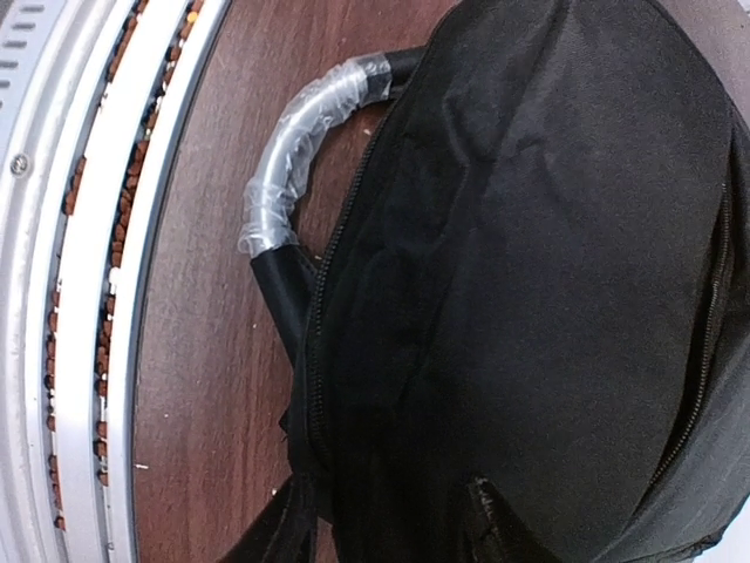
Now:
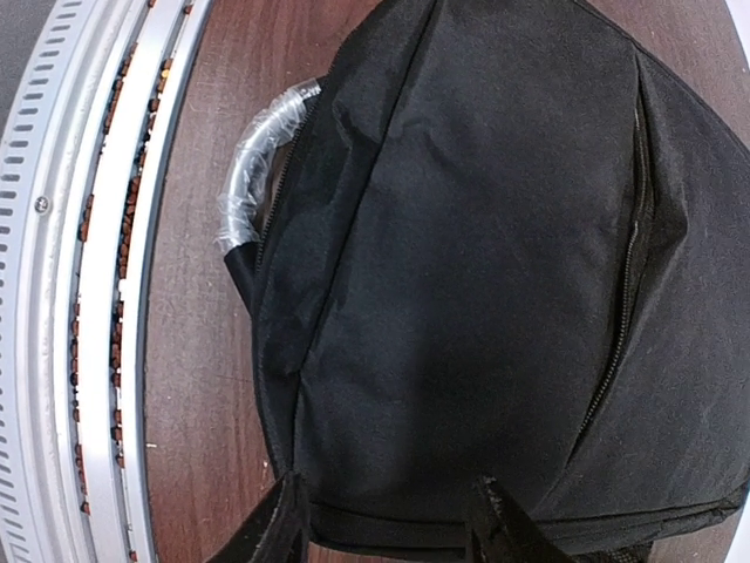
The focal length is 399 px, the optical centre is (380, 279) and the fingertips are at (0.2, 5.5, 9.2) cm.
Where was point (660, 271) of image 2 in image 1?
[737, 343]
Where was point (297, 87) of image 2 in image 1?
[360, 59]
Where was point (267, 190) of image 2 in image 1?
[309, 180]
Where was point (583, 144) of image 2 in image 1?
[680, 195]
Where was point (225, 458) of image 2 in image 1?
[228, 484]
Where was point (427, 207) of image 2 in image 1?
[536, 248]
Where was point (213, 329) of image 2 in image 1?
[226, 340]
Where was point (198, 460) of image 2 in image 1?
[196, 485]
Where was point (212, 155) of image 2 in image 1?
[242, 126]
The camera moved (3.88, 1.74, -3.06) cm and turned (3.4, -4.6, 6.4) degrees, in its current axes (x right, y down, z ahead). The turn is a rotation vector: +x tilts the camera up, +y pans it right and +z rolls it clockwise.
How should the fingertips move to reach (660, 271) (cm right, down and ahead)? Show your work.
In image 1: (737, 343)
Lens distortion: too large to triangulate
Estimated depth ≈ 13.4 cm
Right of the camera ≈ 11.4 cm
Down from the camera ≈ -0.3 cm
Offset = (right, down, depth) − fingertips = (11.4, -0.3, 13.4) − (0.2, 5.5, 9.2) = (11.2, -5.8, 4.2) cm
Between the fingers? no
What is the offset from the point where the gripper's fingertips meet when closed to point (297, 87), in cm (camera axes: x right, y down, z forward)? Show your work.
In image 1: (360, 59)
Lens distortion: large, but it mostly cancels out here
With the camera's turn undone = (360, 59) rotated by (-3.4, 4.6, -6.4) degrees = (370, 91)
Shift in x = 370 − 297 = 73 px
Pixels from centre = 370 − 380 = -10 px
Depth = (focal length × move right − pixels from centre × move ahead) / shift = (399 × 3.88 − (-10) × (-3.06)) / 73 = (1548.12 − 30.6) / 73 = 1517.52 / 73 = 20.8 cm
Right of the camera ≈ -4.8 cm
Down from the camera ≈ -11.0 cm
Offset = (right, down, depth) − fingertips = (-4.8, -11.0, 20.8) − (0.2, 5.5, 9.2) = (-5.0, -16.5, 11.6) cm
Between the fingers? no
